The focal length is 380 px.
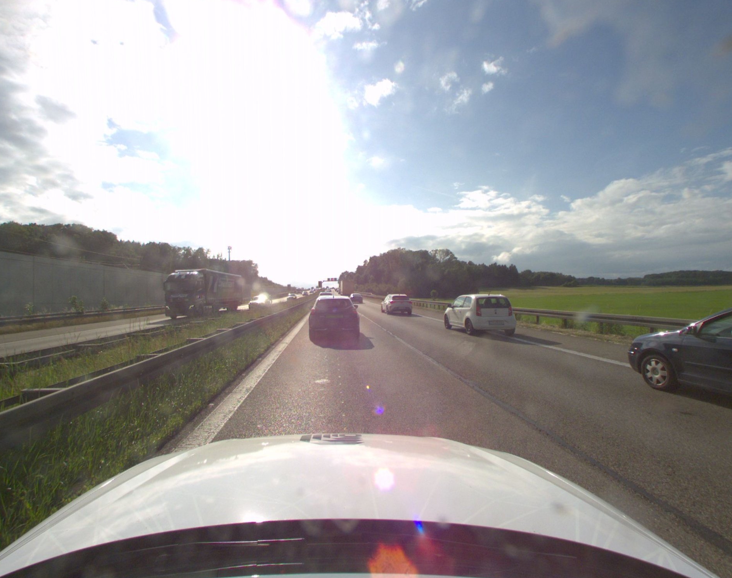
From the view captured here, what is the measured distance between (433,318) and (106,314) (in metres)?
27.2

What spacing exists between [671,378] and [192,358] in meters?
7.47

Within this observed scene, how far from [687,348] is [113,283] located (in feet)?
160

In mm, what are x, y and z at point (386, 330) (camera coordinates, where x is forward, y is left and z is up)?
(15679, -773, -1681)

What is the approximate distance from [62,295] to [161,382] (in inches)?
1477

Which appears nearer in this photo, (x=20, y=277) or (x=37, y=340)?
(x=37, y=340)

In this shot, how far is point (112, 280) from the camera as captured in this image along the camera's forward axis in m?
40.8

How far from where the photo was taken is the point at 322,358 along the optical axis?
29.1 ft

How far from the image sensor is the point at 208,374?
558 cm

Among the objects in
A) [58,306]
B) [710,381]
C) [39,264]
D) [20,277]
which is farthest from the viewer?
[58,306]

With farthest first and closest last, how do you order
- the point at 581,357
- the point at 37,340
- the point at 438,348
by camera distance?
1. the point at 37,340
2. the point at 438,348
3. the point at 581,357

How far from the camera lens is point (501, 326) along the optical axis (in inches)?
531

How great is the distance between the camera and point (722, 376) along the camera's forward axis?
539 cm

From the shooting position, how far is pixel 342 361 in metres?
8.51

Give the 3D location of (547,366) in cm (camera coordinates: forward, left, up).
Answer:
(803, -360, -156)

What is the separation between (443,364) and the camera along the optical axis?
8.17 meters

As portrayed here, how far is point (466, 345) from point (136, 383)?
29.4 feet

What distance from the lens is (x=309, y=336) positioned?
43.6 ft

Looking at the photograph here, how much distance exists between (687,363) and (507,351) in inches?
173

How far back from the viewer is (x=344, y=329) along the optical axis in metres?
12.4

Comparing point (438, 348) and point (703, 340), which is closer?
point (703, 340)

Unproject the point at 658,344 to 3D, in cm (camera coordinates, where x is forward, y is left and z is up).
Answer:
(642, -451, -85)
